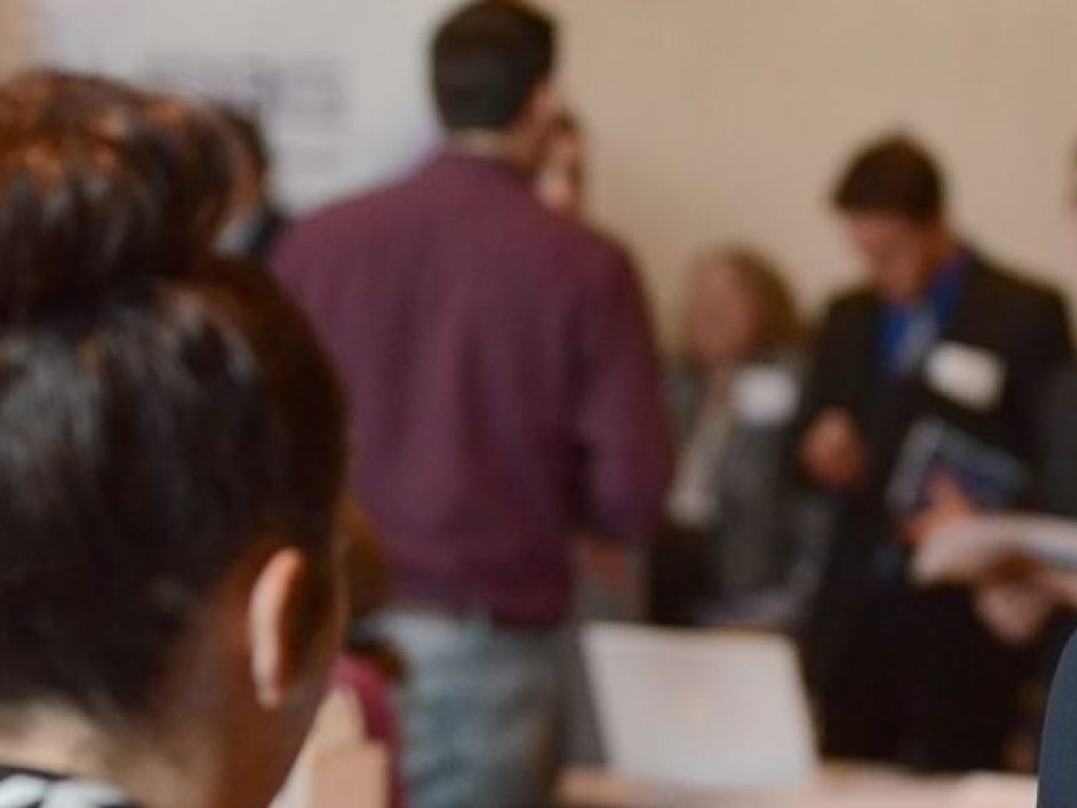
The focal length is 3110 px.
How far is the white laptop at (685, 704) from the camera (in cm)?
410.2
